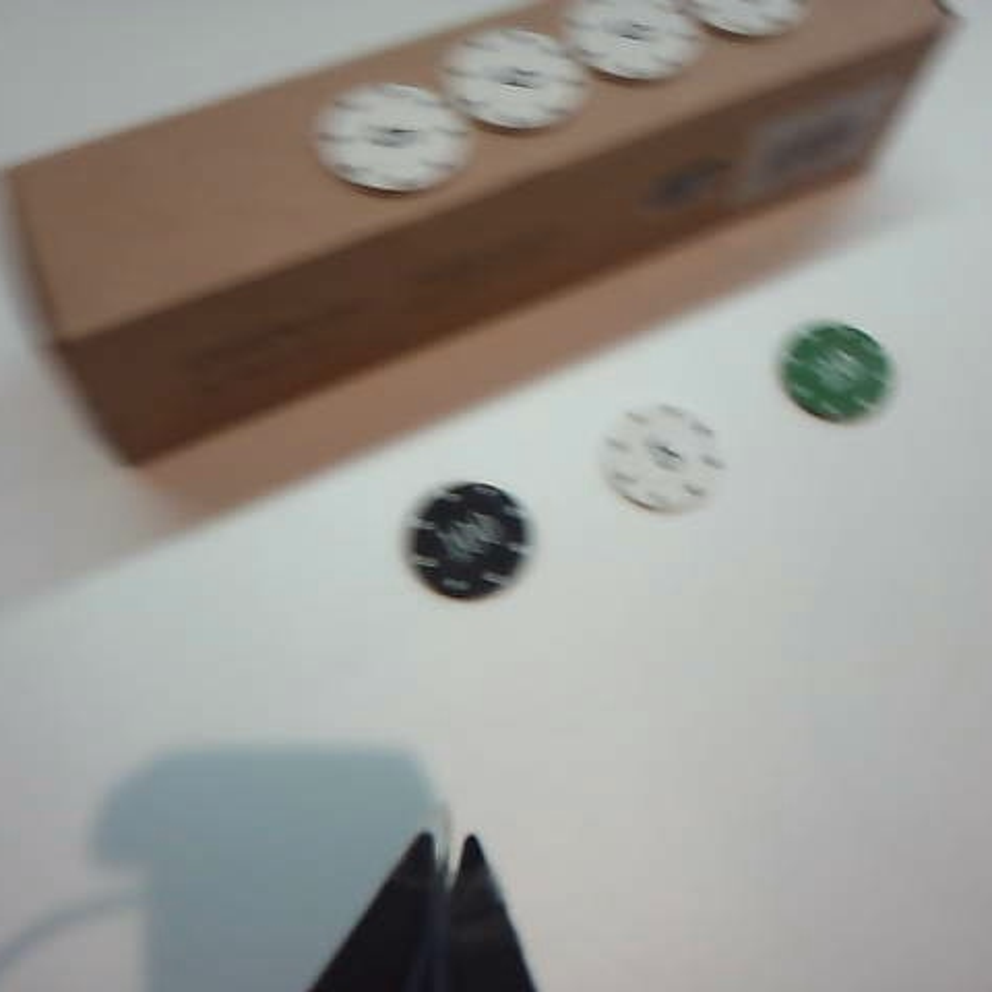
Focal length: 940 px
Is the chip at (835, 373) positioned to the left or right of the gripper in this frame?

right

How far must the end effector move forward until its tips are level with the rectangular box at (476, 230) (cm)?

21.5

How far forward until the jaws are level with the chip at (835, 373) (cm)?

24.4

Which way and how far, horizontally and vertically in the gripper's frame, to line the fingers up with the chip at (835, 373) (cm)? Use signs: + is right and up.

[11.2, -4.1]

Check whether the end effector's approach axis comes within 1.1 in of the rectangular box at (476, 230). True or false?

true

